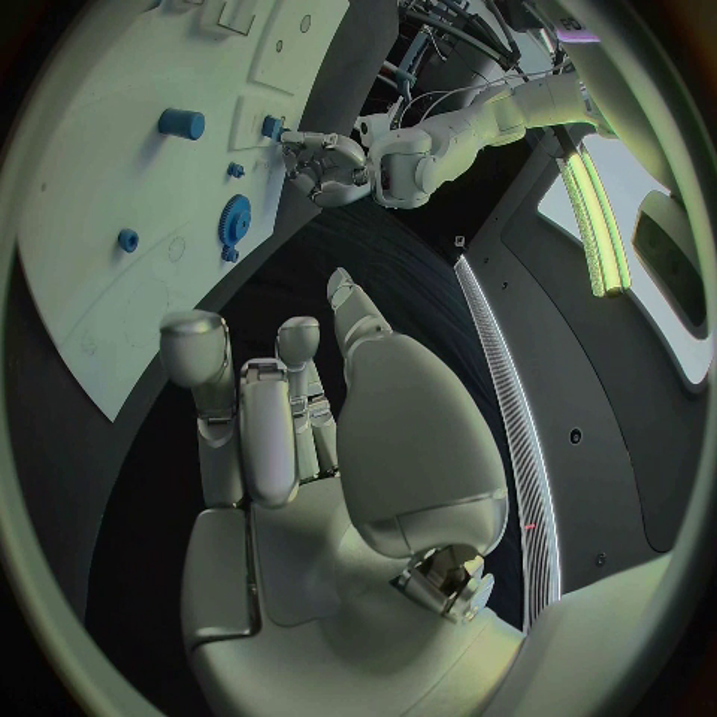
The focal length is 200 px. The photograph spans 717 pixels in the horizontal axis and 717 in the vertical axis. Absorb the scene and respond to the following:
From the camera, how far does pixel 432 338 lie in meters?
1.34

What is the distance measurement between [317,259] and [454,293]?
1711 millimetres

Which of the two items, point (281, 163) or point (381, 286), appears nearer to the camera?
point (281, 163)

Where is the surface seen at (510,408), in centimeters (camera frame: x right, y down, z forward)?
(128.8, 32.4, 133.7)

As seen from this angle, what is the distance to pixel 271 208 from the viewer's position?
1.040ft

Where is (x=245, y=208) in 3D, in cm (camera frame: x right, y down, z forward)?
(-14.9, -16.9, 22.9)

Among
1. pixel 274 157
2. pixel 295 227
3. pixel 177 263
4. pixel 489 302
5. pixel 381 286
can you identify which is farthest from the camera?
pixel 489 302

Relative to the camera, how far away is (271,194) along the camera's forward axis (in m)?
0.29

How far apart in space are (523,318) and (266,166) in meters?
2.03

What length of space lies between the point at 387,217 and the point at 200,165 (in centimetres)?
245.4

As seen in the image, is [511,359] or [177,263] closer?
[177,263]

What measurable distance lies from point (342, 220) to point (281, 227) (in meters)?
1.26

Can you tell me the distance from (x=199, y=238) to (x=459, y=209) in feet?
9.71

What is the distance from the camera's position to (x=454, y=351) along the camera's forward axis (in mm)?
1443

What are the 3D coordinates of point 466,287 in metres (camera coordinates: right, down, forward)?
(1.461, -0.735, 2.283)

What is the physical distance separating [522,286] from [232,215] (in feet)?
7.25

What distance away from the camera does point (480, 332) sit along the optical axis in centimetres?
190.4

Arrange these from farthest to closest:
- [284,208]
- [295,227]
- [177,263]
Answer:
[295,227]
[284,208]
[177,263]

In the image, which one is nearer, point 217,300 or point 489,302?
point 217,300

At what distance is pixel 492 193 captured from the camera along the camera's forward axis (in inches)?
75.50

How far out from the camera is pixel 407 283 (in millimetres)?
1523

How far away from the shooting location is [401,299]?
1348mm

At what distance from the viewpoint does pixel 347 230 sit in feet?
4.70
